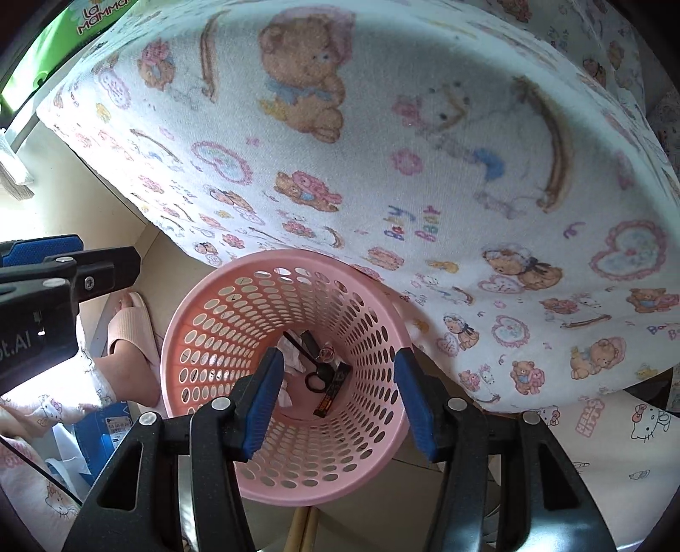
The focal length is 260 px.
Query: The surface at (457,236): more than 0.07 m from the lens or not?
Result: Yes
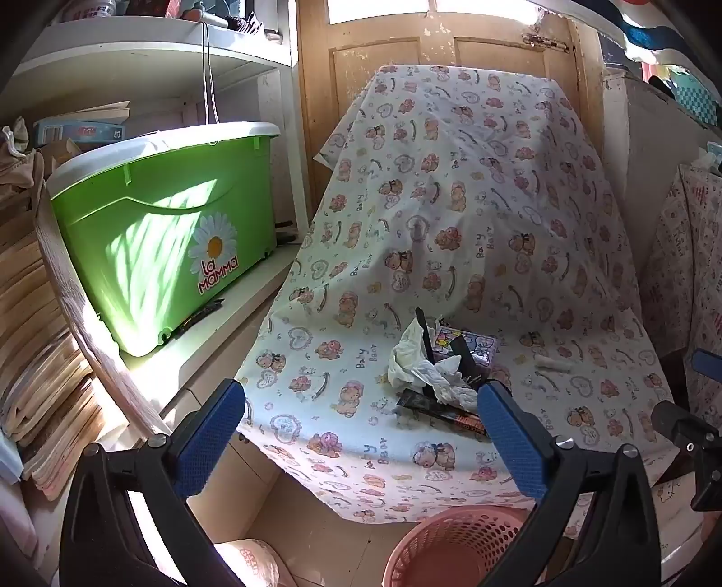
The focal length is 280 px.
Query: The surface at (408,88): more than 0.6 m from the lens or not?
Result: No
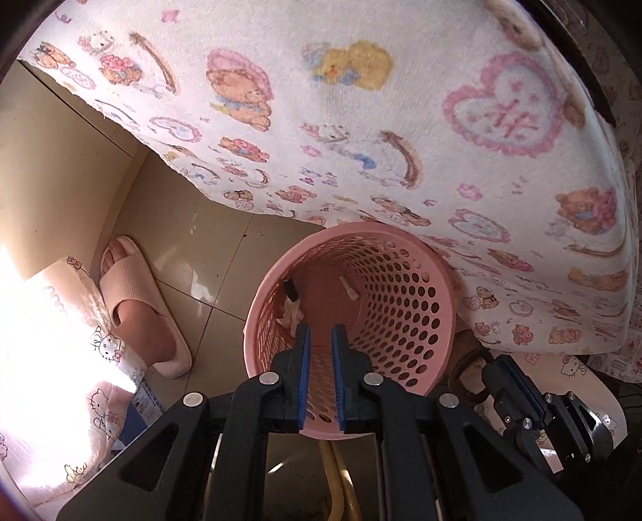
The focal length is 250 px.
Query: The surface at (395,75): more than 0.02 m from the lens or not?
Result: Yes
